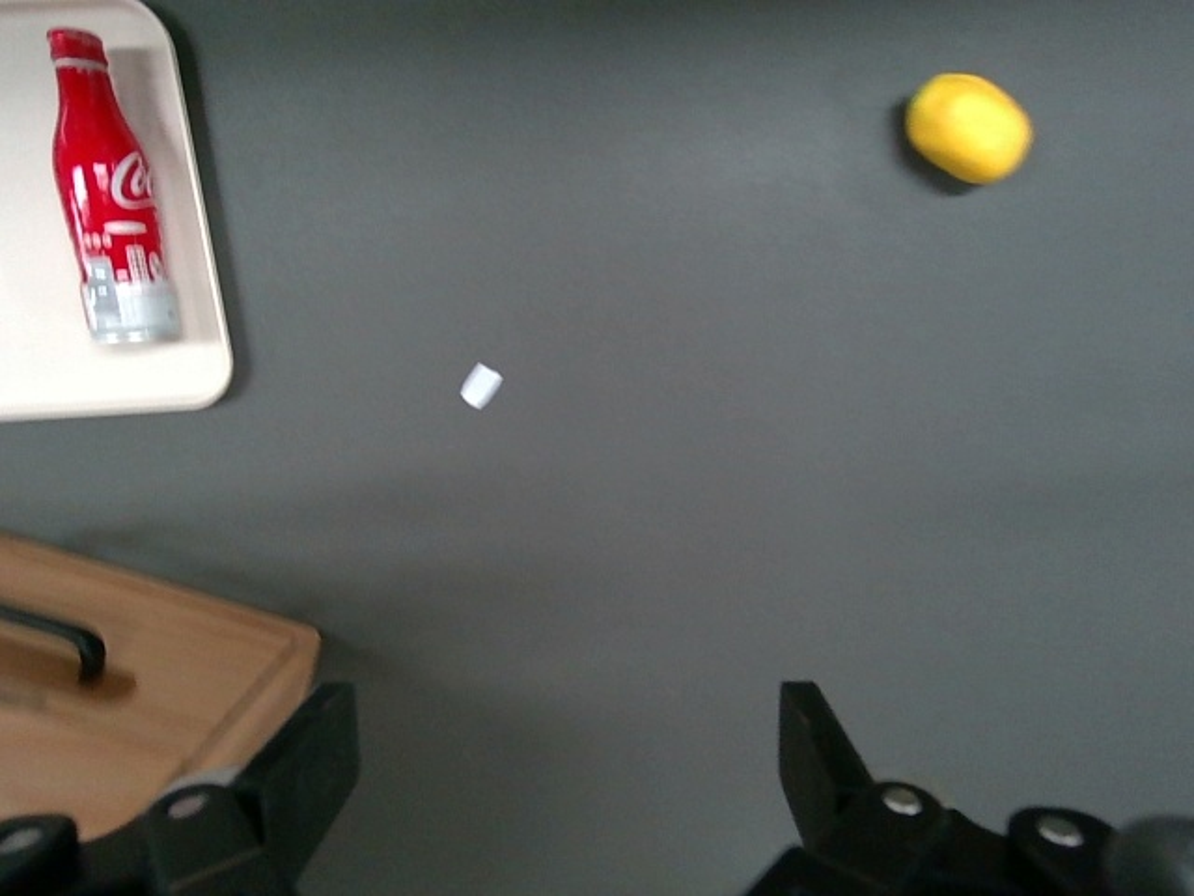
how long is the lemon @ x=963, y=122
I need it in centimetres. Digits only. 8.2
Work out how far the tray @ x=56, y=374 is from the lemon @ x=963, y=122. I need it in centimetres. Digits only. 64.8
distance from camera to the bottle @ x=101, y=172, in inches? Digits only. 18.2
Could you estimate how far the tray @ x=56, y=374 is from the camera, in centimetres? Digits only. 51.8
